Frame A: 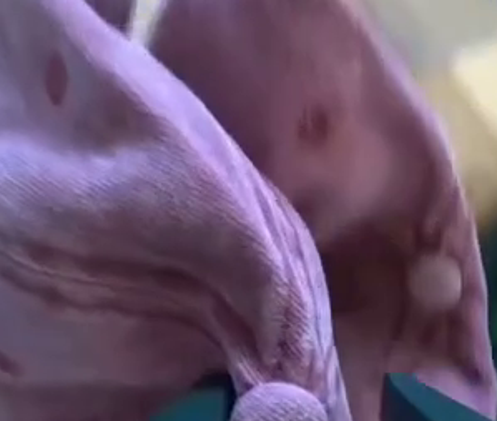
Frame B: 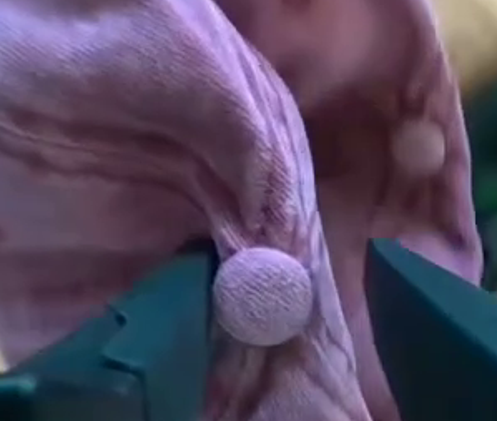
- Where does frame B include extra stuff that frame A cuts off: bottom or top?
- bottom
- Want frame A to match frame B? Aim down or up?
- down
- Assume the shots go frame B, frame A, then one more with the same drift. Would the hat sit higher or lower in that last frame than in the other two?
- lower
